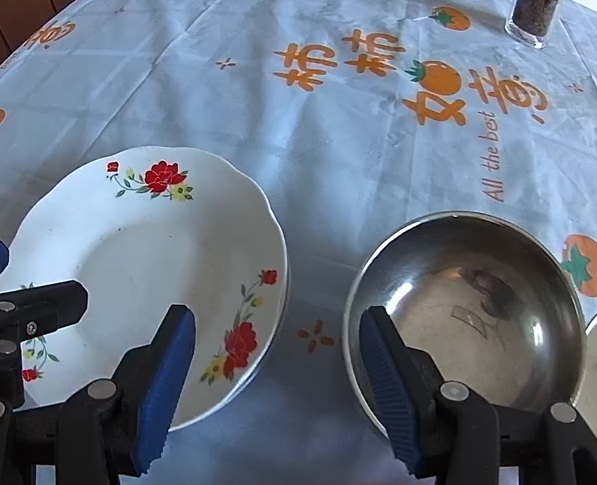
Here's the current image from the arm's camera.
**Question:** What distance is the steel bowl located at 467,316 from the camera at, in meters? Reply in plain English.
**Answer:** The steel bowl located at 467,316 has a depth from the camera of 0.197 meters.

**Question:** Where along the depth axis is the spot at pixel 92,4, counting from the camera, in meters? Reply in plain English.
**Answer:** The camera sees the spot at pixel 92,4 at a depth of 0.465 meters.

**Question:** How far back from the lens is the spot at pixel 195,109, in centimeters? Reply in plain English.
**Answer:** From the lens, the spot at pixel 195,109 is about 32.0 centimeters away.

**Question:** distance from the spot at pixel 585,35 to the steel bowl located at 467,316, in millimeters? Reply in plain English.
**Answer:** Measured in 3D, the distance from the spot at pixel 585,35 to the steel bowl located at 467,316 is 562 millimeters.

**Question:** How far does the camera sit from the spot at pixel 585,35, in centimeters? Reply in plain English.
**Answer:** In this image, the depth of the spot at pixel 585,35 is roughly 42.6 centimeters.

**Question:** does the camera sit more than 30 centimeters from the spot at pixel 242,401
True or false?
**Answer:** False

